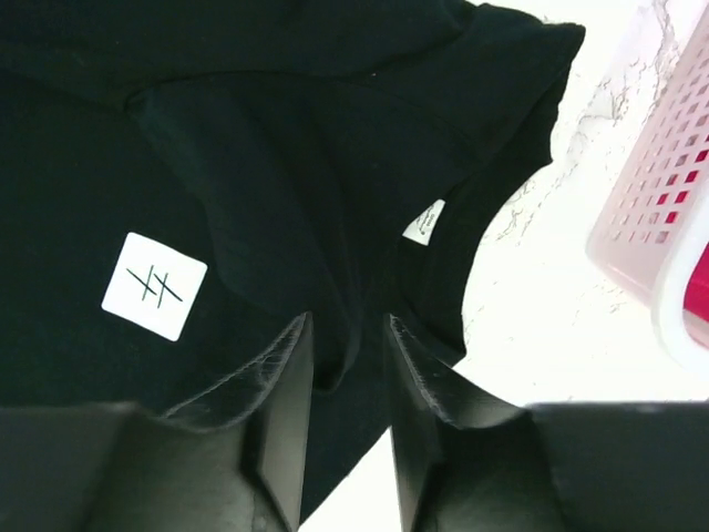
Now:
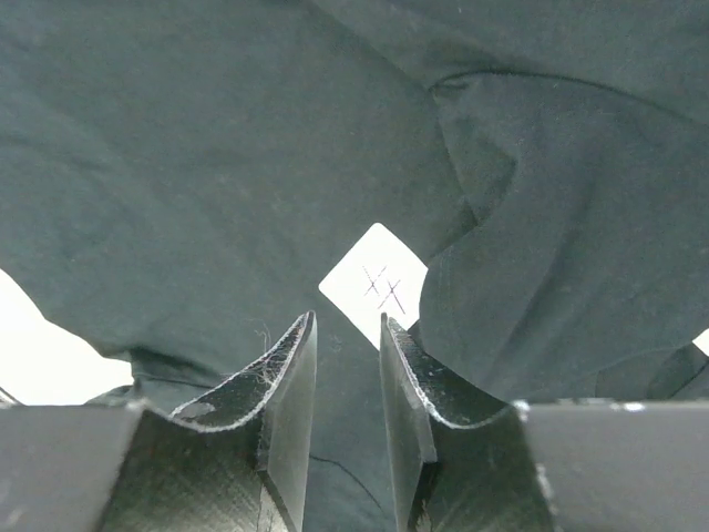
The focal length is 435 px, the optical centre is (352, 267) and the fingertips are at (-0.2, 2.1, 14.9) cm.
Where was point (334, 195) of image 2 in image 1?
[80, 222]
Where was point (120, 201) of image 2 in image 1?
out of view
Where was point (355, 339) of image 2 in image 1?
[149, 342]
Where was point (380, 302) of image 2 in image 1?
[158, 299]
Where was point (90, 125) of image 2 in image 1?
out of view
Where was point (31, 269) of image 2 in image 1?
out of view
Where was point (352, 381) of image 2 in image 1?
[161, 379]
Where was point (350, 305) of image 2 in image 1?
[136, 313]
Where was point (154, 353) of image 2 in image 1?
out of view
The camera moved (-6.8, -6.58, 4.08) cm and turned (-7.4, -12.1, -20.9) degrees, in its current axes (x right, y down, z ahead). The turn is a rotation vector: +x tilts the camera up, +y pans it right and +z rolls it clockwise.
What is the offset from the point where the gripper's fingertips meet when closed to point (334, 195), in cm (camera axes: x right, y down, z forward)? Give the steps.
In image 1: (80, 222)
Lens distortion: small
With the camera's turn undone = (80, 222) rotated by (7.4, 12.1, 20.9) degrees = (226, 99)
Parallax in x = 226 - 334 = -108 px
Pixels from centre = 226 - 352 = -126 px
Depth = (focal length * move right - pixels from centre * move ahead) / parallax = (435 * (-6.8) - (-126) * 4.08) / (-108) = (-2958 - (-514.08)) / (-108) = -2443.92 / (-108) = 22.6 cm
Right of the camera = (x - centre x) * depth / focal length = (334 - 352) * 22.6 / 435 = -0.9 cm
Down from the camera = (y - centre y) * depth / focal length = (195 - 267) * 22.6 / 435 = -3.7 cm
From the fingertips = (right, down, depth) - fingertips = (-0.9, -3.7, 22.6) - (-0.2, 2.1, 14.9) = (-0.7, -5.8, 7.7) cm
Between the fingers? no
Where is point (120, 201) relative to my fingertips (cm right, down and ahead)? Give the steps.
In image 1: out of view, so can't triangulate
Depth by eye ~ 24.3 cm
Right of the camera = (x - centre x) * depth / focal length = (120 - 352) * 24.3 / 435 = -13.0 cm
Down from the camera = (y - centre y) * depth / focal length = (201 - 267) * 24.3 / 435 = -3.7 cm
From the fingertips = (right, down, depth) - fingertips = (-13.0, -3.7, 24.3) - (-0.2, 2.1, 14.9) = (-12.8, -5.8, 9.4) cm
Between the fingers? no
